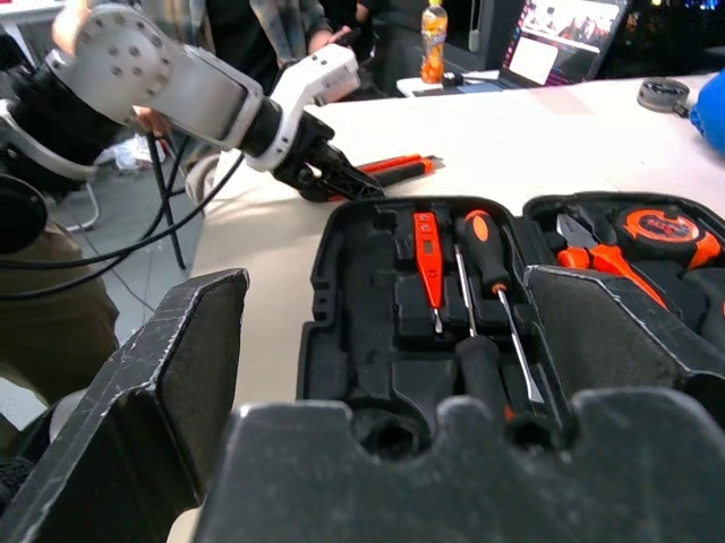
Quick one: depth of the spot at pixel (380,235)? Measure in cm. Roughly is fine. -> Looks like 35 cm.
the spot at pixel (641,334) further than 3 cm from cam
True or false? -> True
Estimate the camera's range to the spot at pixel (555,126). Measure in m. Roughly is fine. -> 0.53 m, roughly.
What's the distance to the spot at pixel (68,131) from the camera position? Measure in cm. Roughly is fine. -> Approximately 29 cm.
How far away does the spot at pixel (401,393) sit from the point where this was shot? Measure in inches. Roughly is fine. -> 9 in, roughly.
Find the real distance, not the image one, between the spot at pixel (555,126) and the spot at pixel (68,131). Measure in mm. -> Roughly 494 mm in a straight line.
